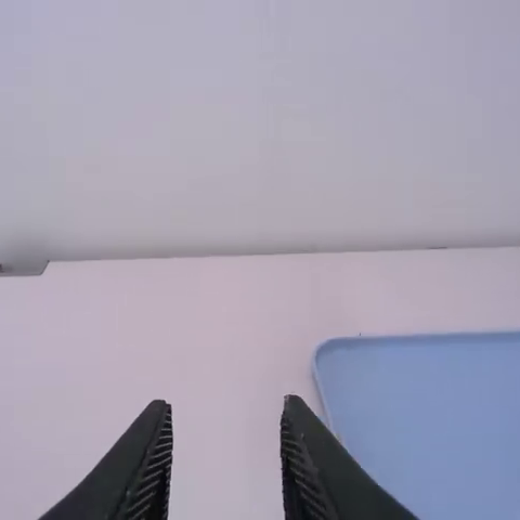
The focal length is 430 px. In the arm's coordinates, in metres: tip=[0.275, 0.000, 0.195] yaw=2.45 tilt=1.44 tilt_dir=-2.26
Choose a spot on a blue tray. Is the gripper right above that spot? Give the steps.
Blue tray: pixel (416, 434)
Going straight down, the gripper lands: below the picture
Error right in the picture ≈ 0.158 m
Error up in the picture ≈ 0.158 m
Picture right, in the arm's axes = (cos(yaw), sin(yaw)) = (cos(2.45), sin(2.45)) = (-0.770, 0.638)
Picture up, in the arm's axes = (-sin(yaw), cos(yaw)) = (-0.638, -0.770)
Move = error right × picture right + error up × picture up = 0.158 × (-0.770, 0.638) + 0.158 × (-0.638, -0.770) = (-0.222, -0.021) m
New position = tip + move = (0.275, 0.000) + (-0.222, -0.021) = (0.053, -0.021) m
Length of the move = √((-0.222)² + (-0.021)²) = 0.223 m
Lined up (within 0.02 m)? 0.223 ≥ 0.02, so no
